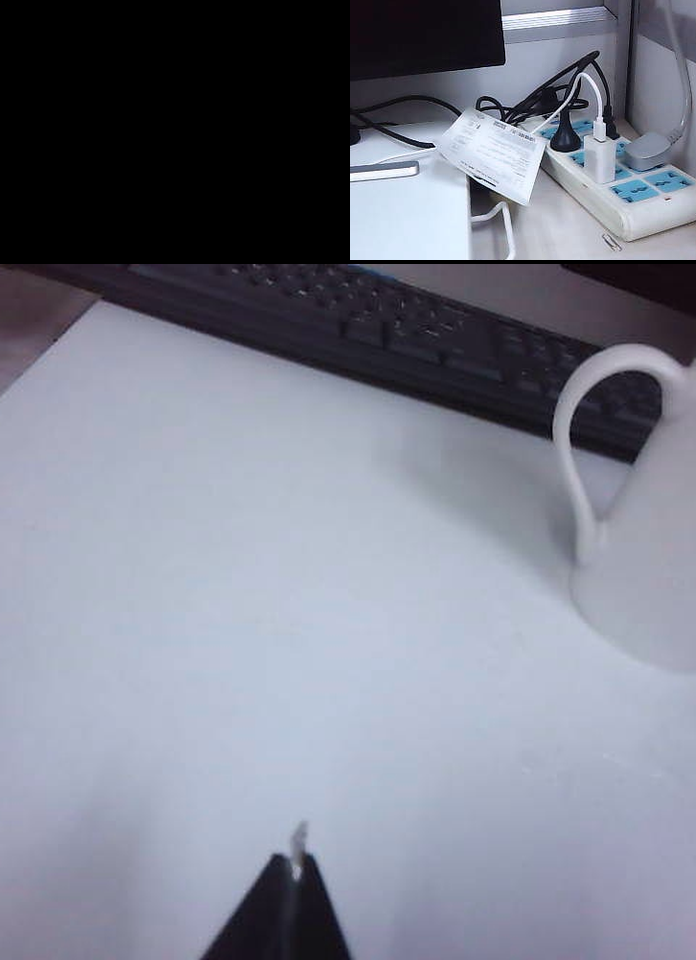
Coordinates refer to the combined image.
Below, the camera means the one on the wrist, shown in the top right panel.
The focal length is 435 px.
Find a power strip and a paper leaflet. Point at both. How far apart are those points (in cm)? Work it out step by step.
Power strip: pixel (630, 184), depth ≈ 42.6 cm
Paper leaflet: pixel (493, 155), depth ≈ 45.3 cm
Offset across the image ≈ 13.8 cm
Depth offset = 45.3 - 42.6 = 2.7 cm
Total distance = √(offset across the image² + depth offset²) = √(13.8² + 2.7²) = 14.1 cm
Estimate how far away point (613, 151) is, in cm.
42.2
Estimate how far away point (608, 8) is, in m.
0.615
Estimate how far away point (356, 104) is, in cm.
60.6
